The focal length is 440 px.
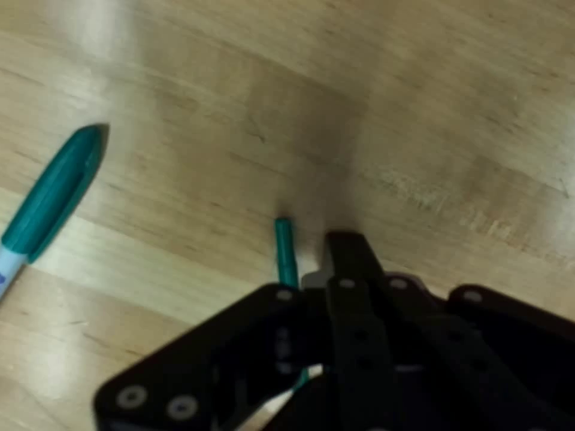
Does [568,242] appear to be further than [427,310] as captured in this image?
Yes

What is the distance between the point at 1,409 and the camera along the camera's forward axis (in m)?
0.183

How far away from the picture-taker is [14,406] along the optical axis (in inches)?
7.19

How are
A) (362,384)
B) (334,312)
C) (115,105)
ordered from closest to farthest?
(362,384), (334,312), (115,105)

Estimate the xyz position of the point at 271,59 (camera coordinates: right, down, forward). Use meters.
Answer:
(-0.006, -0.053, 0.149)

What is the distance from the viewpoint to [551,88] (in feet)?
0.515

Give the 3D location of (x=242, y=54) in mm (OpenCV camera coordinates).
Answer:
(-15, -54, 148)

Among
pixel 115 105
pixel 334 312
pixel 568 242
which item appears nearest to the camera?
pixel 334 312

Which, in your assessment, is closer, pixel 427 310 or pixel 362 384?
pixel 362 384

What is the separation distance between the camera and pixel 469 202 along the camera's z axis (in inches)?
6.58

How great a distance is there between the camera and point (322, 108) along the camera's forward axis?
15.5 centimetres

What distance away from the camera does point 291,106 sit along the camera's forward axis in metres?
0.154

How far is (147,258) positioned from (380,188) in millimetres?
92

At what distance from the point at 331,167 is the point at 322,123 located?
0.053 feet

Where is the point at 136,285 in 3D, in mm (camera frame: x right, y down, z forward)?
(-59, 28, 170)

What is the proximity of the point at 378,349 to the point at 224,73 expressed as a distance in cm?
10.4

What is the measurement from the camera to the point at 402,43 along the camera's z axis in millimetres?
150

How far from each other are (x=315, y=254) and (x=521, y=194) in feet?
0.260

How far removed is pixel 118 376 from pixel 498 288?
0.148 m

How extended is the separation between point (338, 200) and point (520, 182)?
0.221 ft

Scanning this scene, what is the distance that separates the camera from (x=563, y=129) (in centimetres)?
16.1

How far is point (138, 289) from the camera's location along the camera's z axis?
0.558 feet

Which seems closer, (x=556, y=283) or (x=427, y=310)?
(x=427, y=310)
